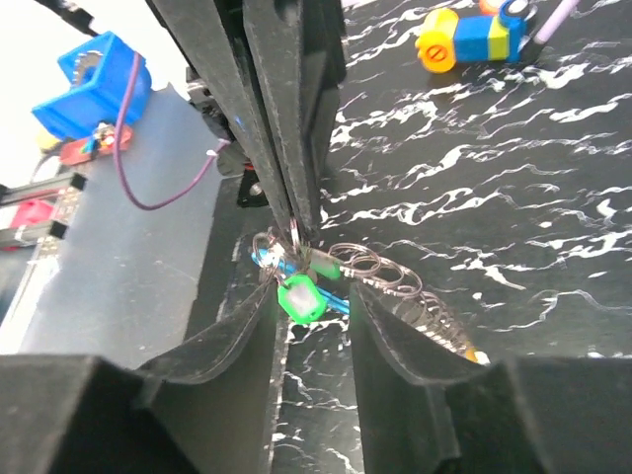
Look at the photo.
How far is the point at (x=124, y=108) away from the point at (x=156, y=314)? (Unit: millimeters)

273 mm.

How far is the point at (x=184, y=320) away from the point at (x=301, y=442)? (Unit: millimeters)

228 mm.

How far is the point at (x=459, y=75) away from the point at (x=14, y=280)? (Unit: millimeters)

905 mm.

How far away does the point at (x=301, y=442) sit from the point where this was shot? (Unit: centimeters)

37.4 cm.

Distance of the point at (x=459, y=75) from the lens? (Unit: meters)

0.466 m.

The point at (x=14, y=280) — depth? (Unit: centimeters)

78.9 cm.

